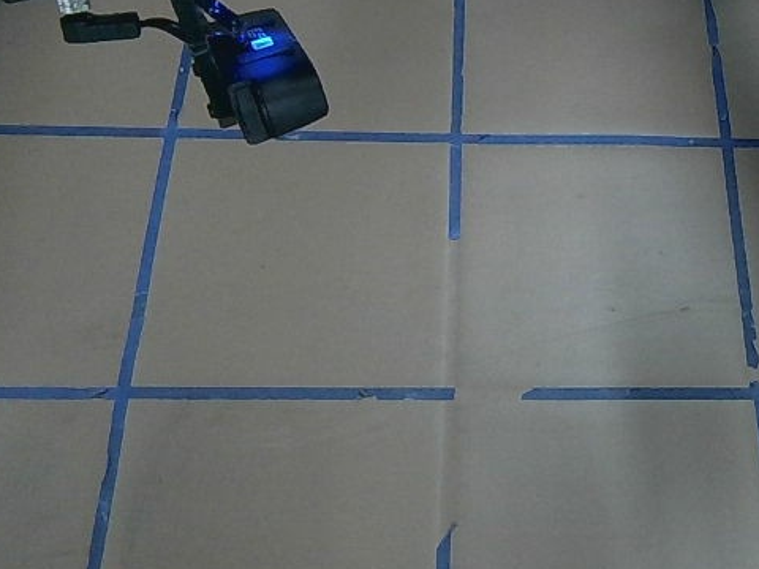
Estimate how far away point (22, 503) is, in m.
0.798
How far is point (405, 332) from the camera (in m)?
0.872
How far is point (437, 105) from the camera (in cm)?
98.8
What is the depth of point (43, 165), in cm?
93.9
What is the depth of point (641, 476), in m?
0.828
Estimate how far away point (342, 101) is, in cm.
98.7
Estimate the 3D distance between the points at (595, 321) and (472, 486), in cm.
16.5
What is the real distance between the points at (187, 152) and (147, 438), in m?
0.254
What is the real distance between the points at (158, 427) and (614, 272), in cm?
37.4
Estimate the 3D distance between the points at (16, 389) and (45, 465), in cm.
6.8
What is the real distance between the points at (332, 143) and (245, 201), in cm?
9.0
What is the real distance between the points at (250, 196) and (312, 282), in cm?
10.0
